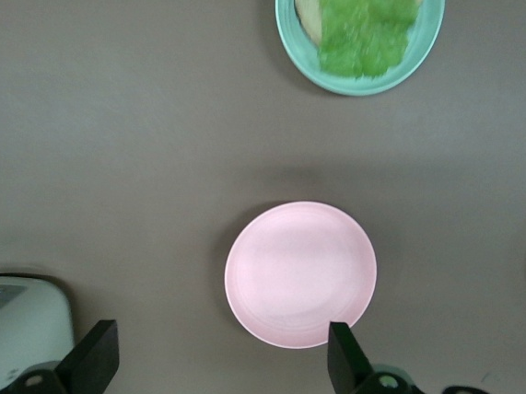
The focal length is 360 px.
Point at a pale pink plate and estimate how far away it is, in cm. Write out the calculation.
Location: (300, 266)
Opposite edges: (236, 315), (364, 233)
Size in the image = √((364 - 236)² + (315 - 233)²) = 152 px
Real size ≈ 19.8 cm
Depth = focal length · real size / size in the image = 360 · 19.8 / 152 = 46.9 cm
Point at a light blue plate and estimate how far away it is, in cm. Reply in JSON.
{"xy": [302, 52], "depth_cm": 41.9}
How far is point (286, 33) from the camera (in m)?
0.411
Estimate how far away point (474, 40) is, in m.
0.444
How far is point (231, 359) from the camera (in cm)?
50.6
